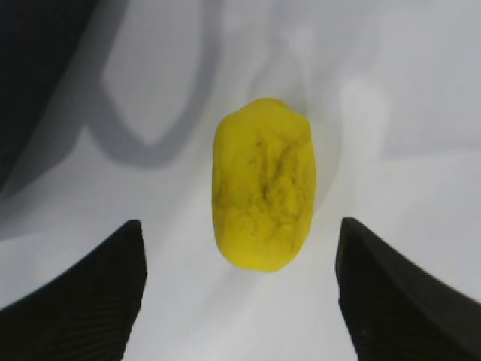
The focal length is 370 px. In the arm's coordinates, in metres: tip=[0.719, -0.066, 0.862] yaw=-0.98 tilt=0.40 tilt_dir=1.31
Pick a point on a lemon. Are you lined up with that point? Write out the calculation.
Lemon: pixel (263, 184)
Going straight down, the gripper lands at: (249, 229)
Error right in the image: about 0.005 m
Error up in the image: about 0.017 m
Image right, in the arm's axes = (cos(yaw), sin(yaw)) = (cos(-0.98), sin(-0.98)) = (0.557, -0.830)
Image up, in the arm's axes = (-sin(yaw), cos(yaw)) = (0.830, 0.557)
Move = error right * image right + error up * image up = 0.005 * (0.557, -0.830) + 0.017 * (0.830, 0.557) = (0.017, 0.005) m
New position = tip + move = (0.719, -0.066) + (0.017, 0.005) = (0.736, -0.061) m
Length of the move = sqrt(0.017^2 + 0.005^2) = 0.018 m
Lined up (within 0.02 m)? 0.018 < 0.02, so yes
